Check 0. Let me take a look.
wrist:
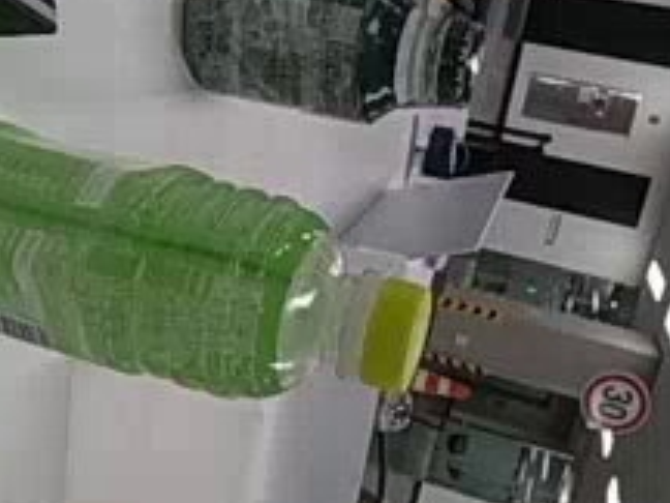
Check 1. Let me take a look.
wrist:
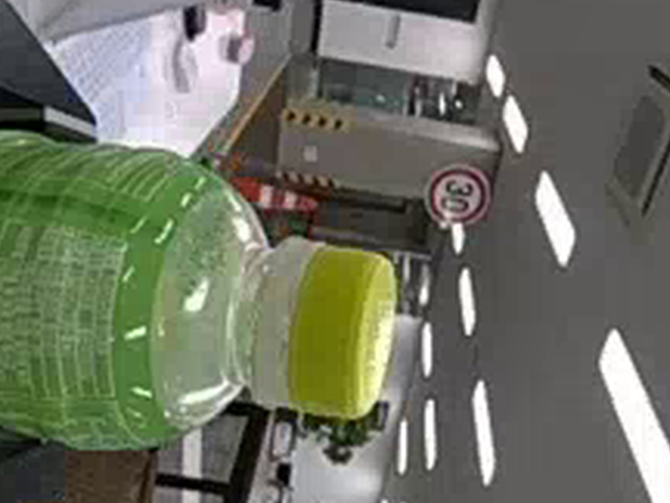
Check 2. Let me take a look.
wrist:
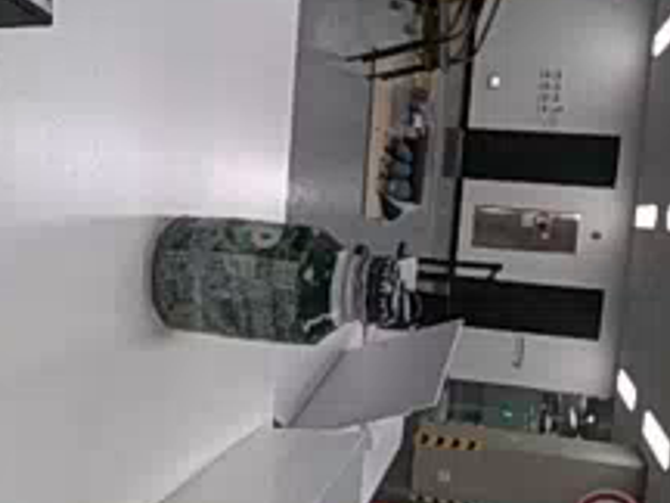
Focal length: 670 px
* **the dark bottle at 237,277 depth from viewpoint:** 35.4 cm
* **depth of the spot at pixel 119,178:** 34.1 cm
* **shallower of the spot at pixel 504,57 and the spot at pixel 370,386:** the spot at pixel 370,386
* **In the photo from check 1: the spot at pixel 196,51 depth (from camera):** 146.3 cm
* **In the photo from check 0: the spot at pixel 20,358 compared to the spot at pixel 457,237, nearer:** the spot at pixel 20,358
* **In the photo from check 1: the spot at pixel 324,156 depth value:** 798.9 cm
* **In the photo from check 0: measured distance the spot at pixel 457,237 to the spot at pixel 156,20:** 66.1 cm
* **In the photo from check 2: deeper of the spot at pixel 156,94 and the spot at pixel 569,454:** the spot at pixel 569,454
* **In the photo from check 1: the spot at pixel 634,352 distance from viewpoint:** 374.4 cm
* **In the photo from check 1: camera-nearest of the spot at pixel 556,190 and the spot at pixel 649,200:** the spot at pixel 649,200
